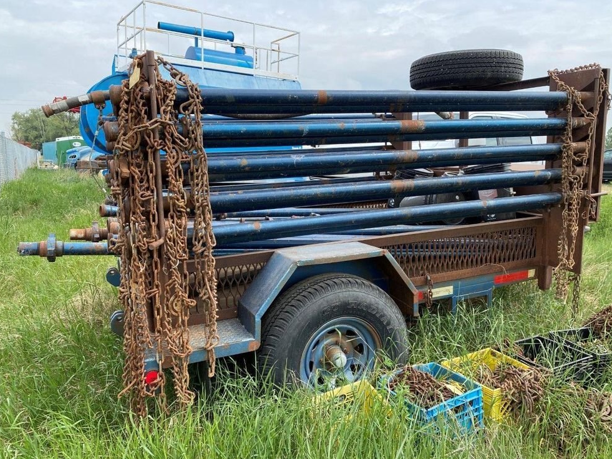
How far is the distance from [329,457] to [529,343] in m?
2.03

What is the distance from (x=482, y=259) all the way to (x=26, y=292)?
14.8 feet

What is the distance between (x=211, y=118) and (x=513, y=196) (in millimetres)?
2594

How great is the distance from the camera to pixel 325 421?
2.39m

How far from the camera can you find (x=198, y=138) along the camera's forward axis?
99.7 inches

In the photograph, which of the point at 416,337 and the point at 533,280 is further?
the point at 533,280

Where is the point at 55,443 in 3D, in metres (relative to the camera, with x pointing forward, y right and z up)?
(2.62, -1.33, -1.14)

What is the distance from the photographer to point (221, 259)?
9.49ft

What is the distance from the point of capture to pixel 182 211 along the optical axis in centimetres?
249

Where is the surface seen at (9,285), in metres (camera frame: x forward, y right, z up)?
(5.62, -3.39, -0.64)

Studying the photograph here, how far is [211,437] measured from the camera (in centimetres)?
225

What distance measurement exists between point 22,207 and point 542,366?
11.8m

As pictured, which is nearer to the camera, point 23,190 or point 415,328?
point 415,328

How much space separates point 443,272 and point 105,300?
126 inches

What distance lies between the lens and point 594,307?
4703 millimetres

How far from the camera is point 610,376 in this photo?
3.22 metres

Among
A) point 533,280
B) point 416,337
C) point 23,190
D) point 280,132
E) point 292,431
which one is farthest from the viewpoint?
point 23,190

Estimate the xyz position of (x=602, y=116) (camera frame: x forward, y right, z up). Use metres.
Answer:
(3.92, 2.37, 0.90)

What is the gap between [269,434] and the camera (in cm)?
227

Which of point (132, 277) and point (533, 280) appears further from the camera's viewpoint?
point (533, 280)

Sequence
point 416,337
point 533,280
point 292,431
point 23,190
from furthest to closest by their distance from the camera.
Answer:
point 23,190 → point 533,280 → point 416,337 → point 292,431

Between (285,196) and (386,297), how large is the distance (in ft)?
2.95

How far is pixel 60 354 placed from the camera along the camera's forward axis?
12.0 ft
